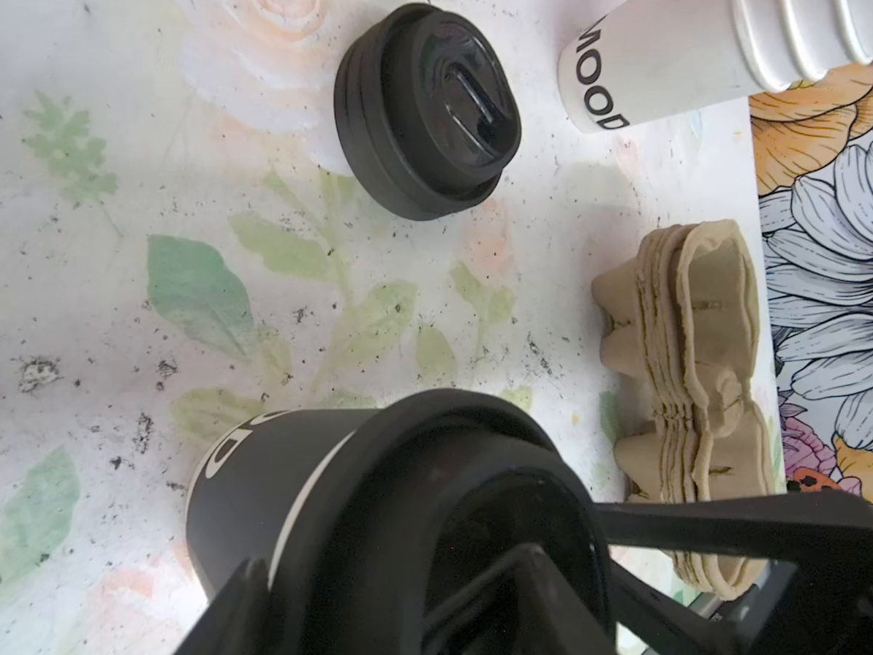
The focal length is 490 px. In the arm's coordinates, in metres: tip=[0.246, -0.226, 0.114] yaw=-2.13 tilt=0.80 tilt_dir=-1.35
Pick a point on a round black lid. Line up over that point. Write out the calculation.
Round black lid: at (380, 493)
Going straight down, the gripper lands at: (225, 469)
Gap right in the image ≈ -0.005 m (as if seen from straight overhead; perspective puts the point's pixel right of the landing spot)
Gap up in the image ≈ 0.018 m (as if seen from straight overhead; perspective puts the point's pixel below the landing spot)
Image right, in the arm's axes = (cos(yaw), sin(yaw)) = (cos(-2.13), sin(-2.13)) = (-0.531, -0.848)
Image up, in the arm's axes = (-sin(yaw), cos(yaw)) = (0.848, -0.531)
Move = gap right × image right + gap up × image up = -0.005 × (-0.531, -0.848) + 0.018 × (0.848, -0.531) = (0.018, -0.005) m
Target = tip + move = (0.246, -0.226) + (0.018, -0.005) = (0.264, -0.231) m
Length of the move = √(0.018² + (-0.005)²) = 0.019 m
Lined up before moving (within 0.02 m)? 0.019 < 0.02, so yes
